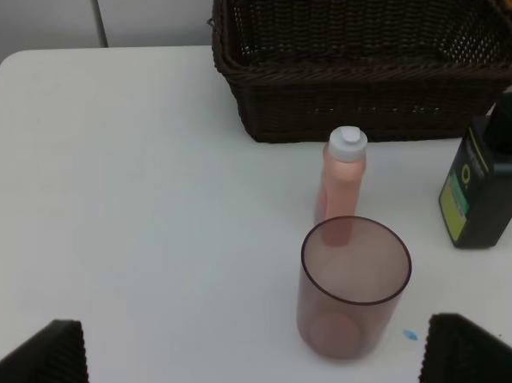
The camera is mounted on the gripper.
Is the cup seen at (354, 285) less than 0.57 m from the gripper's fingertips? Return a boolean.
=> True
